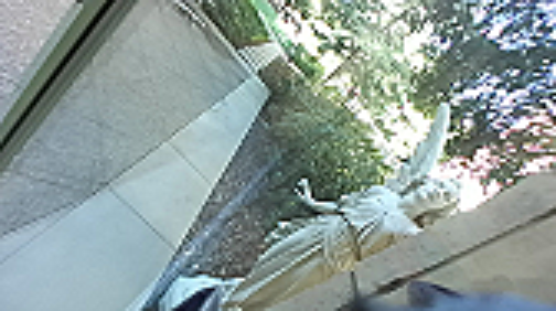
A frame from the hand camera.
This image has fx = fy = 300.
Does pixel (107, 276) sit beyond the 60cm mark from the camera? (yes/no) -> yes
